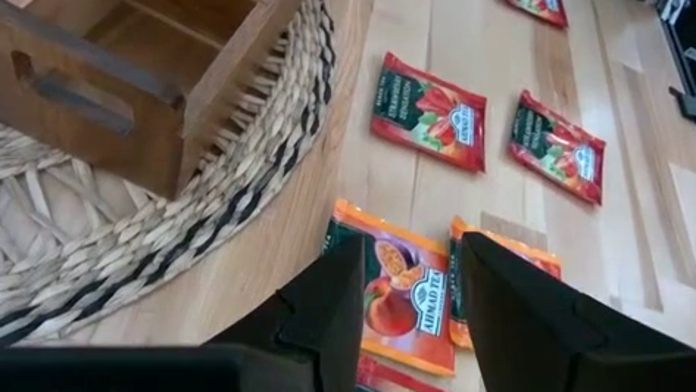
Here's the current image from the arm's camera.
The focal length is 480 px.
What lateral correction lines the TCP up with the wooden divided tray at (99, 9)? Use a full sentence.
The lateral shift required before the jaws line up with the wooden divided tray at (99, 9) is 0.133 meters to the left.

How far up or down in the gripper frame must the TCP shift to be aligned with the wooden divided tray at (99, 9)? Use a full sentence.
To line the gripper up with the wooden divided tray at (99, 9) in its own frame, it must move 0.052 meters up.

how far is the wooden divided tray at (99, 9) in front of gripper along the direction its pointing
Use a full sentence.
Projected onto the approach axis, the distance from the fingertips to the wooden divided tray at (99, 9) comes to 0.127 meters.

